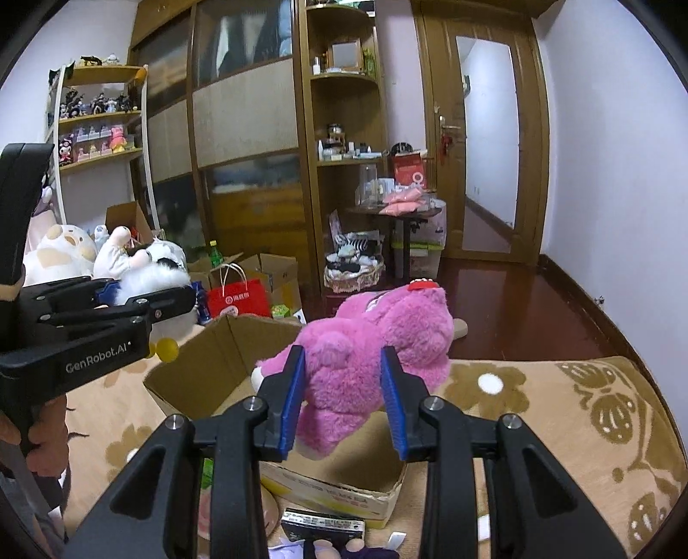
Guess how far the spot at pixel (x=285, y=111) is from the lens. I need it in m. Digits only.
1.022
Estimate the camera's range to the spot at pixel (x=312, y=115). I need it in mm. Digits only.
1009
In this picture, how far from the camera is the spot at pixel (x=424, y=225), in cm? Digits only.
130.9
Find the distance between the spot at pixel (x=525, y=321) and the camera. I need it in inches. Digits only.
43.9
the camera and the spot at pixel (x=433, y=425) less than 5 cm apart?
nope
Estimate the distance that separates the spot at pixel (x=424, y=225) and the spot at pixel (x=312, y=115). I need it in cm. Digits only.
77.5
